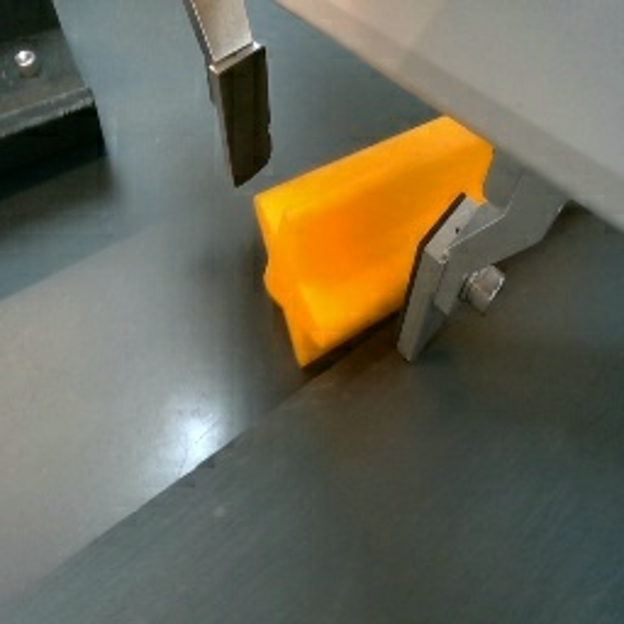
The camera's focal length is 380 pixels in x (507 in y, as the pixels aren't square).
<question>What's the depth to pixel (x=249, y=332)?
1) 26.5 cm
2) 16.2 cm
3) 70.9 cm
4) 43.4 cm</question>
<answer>2) 16.2 cm</answer>
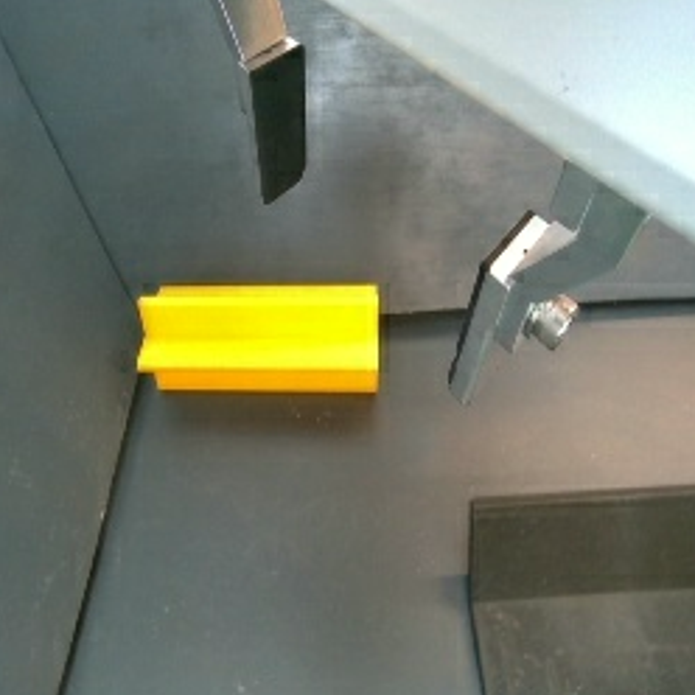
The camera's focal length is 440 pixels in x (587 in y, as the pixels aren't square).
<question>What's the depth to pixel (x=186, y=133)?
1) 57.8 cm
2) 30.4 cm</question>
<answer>2) 30.4 cm</answer>
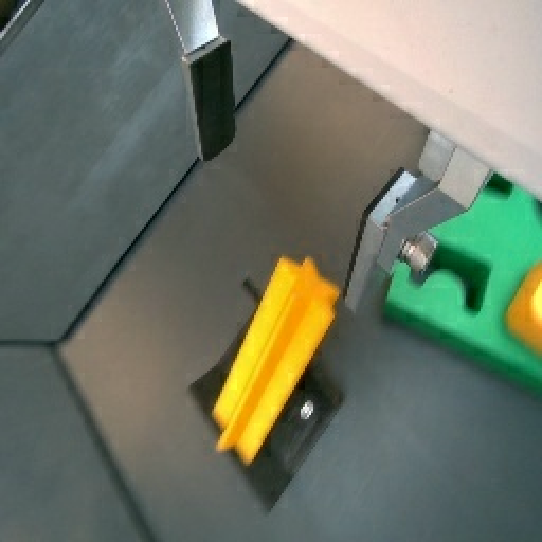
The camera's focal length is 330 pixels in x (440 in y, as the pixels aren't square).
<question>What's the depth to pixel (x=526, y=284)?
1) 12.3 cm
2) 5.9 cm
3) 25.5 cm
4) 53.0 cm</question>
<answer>3) 25.5 cm</answer>
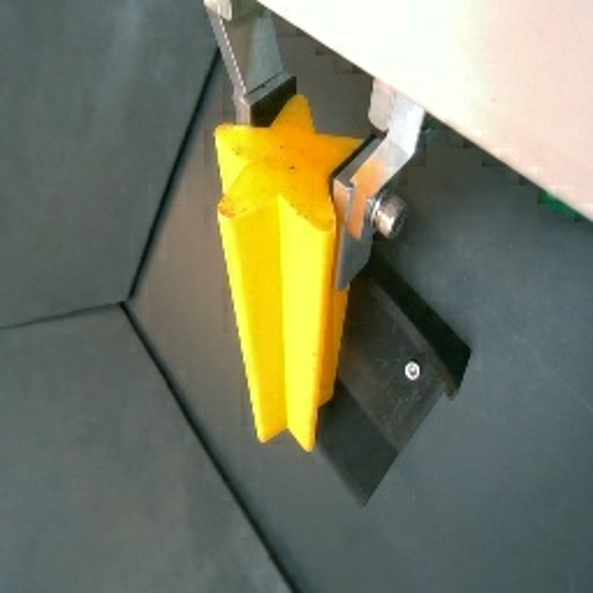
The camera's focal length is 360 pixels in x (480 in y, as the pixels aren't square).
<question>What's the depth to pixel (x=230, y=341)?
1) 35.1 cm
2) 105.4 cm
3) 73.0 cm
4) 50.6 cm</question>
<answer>1) 35.1 cm</answer>
